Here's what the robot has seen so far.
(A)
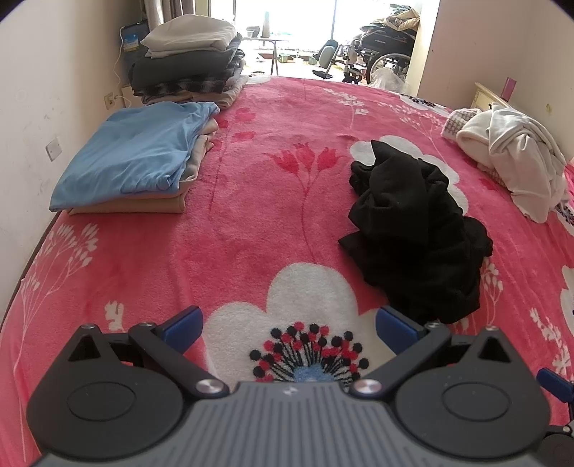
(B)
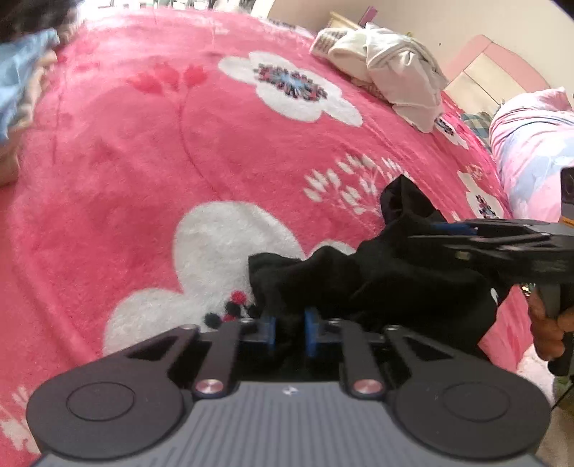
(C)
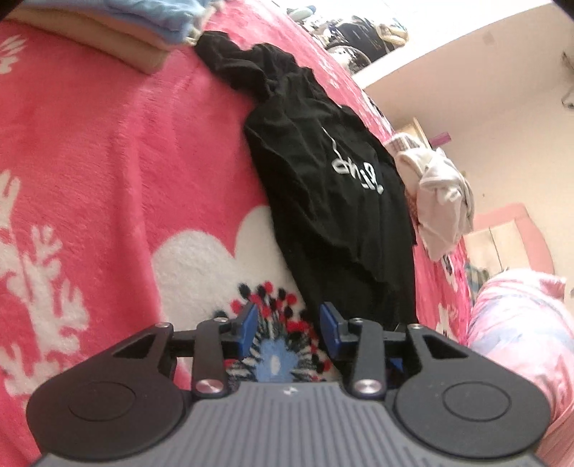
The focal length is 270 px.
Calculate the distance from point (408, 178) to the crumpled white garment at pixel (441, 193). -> 10.1 cm
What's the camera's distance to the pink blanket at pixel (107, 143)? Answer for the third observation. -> 13.7 cm
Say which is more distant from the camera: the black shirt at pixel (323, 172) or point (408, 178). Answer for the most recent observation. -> Point (408, 178)
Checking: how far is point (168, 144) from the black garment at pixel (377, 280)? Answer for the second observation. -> 20.3 cm
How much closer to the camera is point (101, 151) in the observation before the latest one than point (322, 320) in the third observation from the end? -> 8.3 cm
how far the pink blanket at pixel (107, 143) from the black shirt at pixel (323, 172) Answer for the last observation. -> 24.8 cm
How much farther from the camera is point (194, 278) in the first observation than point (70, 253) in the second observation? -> 14.8 cm
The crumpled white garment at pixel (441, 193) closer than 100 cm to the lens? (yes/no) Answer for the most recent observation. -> Yes
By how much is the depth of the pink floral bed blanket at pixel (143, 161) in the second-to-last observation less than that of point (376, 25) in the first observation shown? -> 127.3 cm
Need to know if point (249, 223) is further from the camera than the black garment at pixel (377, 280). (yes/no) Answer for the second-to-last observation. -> Yes
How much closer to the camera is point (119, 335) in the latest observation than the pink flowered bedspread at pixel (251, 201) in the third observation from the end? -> 24.4 cm
